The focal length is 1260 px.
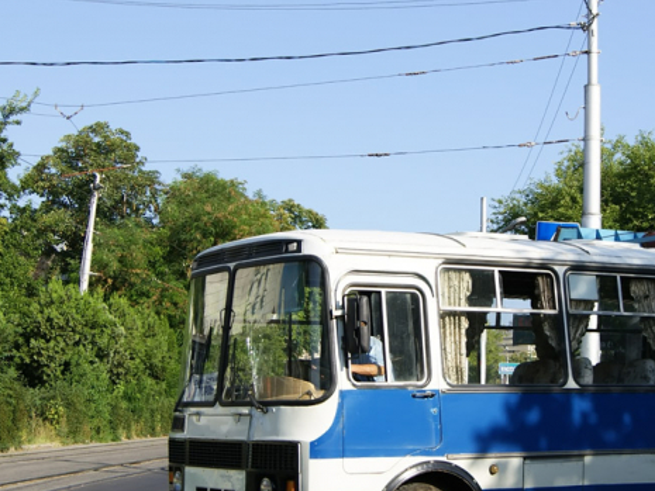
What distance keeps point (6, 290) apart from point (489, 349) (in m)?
50.3

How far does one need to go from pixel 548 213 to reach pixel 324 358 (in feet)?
179

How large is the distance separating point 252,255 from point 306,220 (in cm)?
6328

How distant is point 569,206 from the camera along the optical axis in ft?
202

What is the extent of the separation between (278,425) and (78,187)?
59.4 meters

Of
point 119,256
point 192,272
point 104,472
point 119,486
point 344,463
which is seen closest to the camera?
point 344,463

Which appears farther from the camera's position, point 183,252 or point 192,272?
point 183,252

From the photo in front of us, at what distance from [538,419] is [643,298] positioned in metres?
1.70

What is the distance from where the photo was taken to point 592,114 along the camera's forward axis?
18503 mm

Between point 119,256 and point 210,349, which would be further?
point 119,256

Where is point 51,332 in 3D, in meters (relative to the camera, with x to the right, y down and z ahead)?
(-8.53, 2.71, 39.68)

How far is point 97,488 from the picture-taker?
2058 cm

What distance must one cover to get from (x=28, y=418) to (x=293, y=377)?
2764 centimetres

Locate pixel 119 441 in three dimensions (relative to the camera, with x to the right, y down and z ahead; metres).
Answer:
(-6.80, 6.41, 41.70)

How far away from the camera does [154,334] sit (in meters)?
47.4

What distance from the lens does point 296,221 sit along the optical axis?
70454 millimetres

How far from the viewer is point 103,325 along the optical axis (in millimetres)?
41251

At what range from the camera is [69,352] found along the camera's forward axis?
39.8 meters

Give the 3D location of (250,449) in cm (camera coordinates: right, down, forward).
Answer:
(-57, 150, 928)

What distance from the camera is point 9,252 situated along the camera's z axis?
2374 inches

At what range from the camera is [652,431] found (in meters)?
10.6

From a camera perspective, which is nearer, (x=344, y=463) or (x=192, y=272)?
(x=344, y=463)

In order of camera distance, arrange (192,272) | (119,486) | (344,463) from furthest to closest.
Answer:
1. (119,486)
2. (192,272)
3. (344,463)
